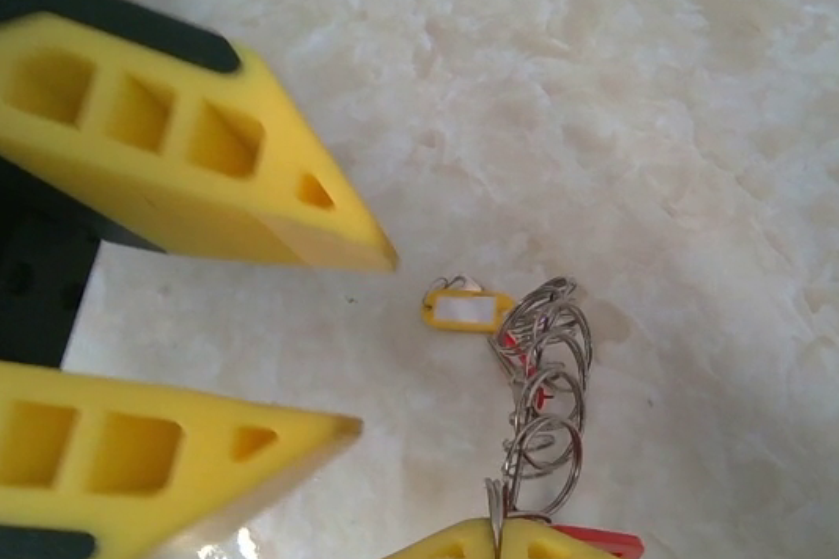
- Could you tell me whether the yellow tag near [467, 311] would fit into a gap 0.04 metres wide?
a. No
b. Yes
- b
